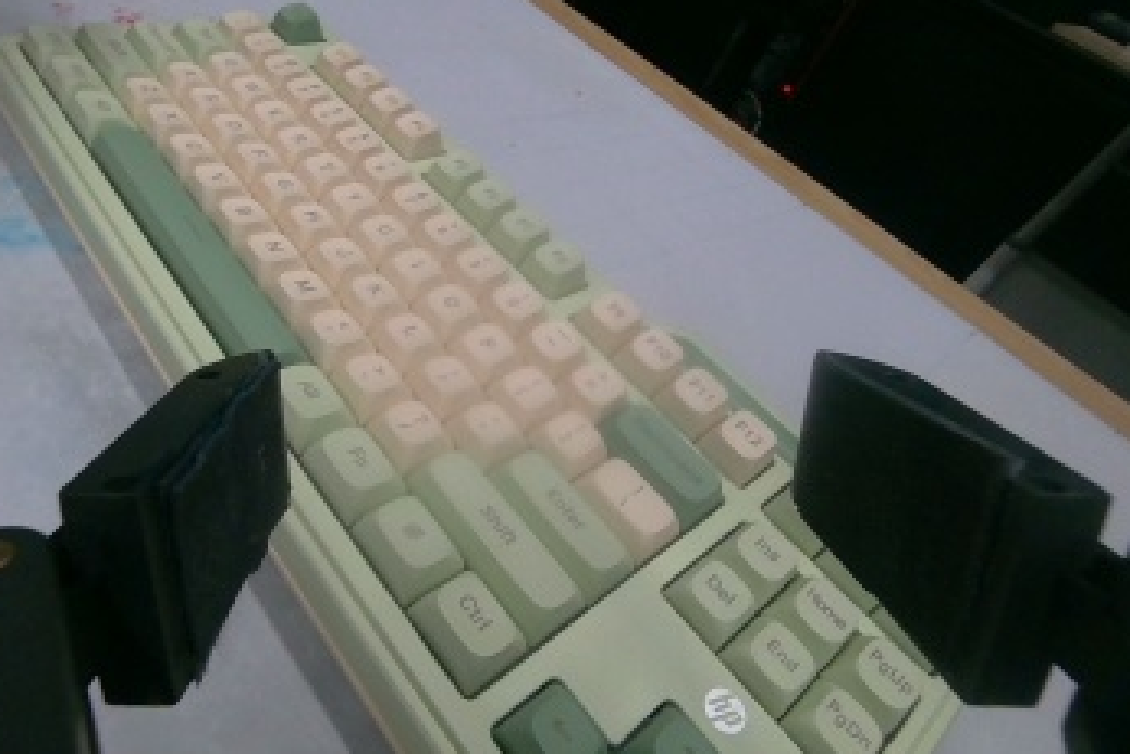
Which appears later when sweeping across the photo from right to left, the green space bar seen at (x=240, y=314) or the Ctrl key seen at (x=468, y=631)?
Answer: the green space bar
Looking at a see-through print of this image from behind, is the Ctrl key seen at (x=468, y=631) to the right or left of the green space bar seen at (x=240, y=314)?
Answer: left
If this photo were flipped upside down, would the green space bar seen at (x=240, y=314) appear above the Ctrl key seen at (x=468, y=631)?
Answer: no
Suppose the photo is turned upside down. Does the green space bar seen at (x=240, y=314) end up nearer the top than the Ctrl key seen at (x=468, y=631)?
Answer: no
